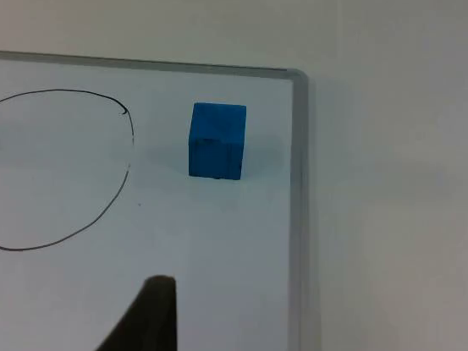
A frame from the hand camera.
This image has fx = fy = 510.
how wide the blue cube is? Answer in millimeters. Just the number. 47
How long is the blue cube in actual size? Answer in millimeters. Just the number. 68
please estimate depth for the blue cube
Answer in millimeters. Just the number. 457
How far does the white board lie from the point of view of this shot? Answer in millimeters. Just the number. 501
